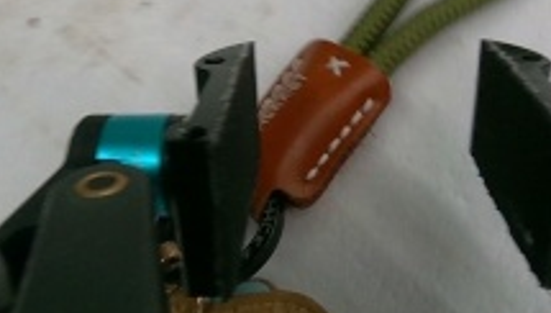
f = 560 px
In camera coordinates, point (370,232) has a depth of 11.5 cm.
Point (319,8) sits 13.4 cm from the camera.
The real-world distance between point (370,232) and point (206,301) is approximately 3.7 cm.
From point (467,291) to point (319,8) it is 7.3 cm.
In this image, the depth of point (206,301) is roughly 9.6 cm.
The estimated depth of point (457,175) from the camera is 11.5 cm.
